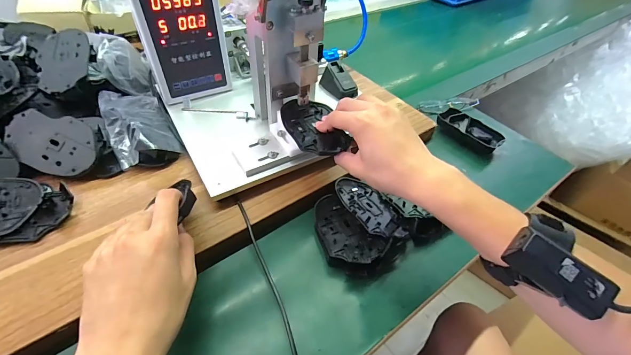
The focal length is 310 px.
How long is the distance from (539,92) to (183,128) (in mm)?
1143

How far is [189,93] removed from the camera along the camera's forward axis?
0.484 metres

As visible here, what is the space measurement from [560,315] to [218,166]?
38.3cm

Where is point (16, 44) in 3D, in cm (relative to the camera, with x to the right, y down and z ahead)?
(-52.9, -23.5, 54.7)

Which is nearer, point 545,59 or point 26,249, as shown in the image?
point 26,249

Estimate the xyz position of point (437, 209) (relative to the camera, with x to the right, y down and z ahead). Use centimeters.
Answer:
(11.6, 3.1, 29.3)

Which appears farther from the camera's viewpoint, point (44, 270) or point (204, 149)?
point (204, 149)

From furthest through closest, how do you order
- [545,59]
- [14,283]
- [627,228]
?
[627,228] → [545,59] → [14,283]

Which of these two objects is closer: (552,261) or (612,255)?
(552,261)

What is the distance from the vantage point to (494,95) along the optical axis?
117.4cm

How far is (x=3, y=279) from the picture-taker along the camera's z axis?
1.002 feet

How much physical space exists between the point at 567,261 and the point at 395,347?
0.909m

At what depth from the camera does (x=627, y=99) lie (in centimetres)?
100.5

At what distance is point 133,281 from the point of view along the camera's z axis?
23.3 centimetres

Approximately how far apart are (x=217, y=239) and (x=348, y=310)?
16.8cm

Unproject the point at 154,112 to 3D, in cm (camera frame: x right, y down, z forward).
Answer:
(-23.9, -9.6, 45.8)

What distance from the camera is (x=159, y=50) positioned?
1.400 ft

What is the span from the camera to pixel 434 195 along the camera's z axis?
0.956ft

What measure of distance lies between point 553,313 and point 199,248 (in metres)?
0.347

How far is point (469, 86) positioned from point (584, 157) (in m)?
0.704

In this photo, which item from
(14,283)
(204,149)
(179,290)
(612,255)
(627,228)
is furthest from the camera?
(627,228)

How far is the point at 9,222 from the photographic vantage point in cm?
33.9

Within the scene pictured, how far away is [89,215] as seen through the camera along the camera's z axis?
370mm
